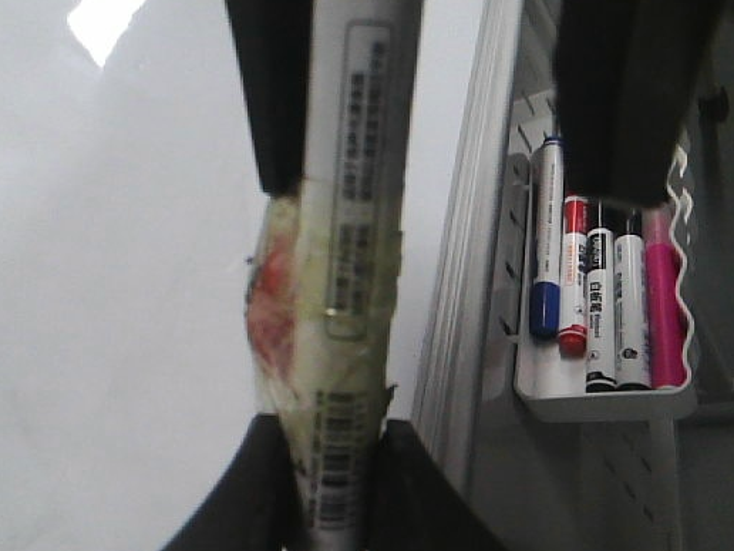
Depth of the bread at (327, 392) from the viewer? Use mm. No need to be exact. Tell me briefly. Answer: No bread in view, so I can't say.
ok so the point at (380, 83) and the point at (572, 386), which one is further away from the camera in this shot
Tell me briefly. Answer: Farther: the point at (572, 386)
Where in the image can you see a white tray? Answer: (603, 399)
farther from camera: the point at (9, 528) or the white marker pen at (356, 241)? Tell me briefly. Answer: It's the point at (9, 528).
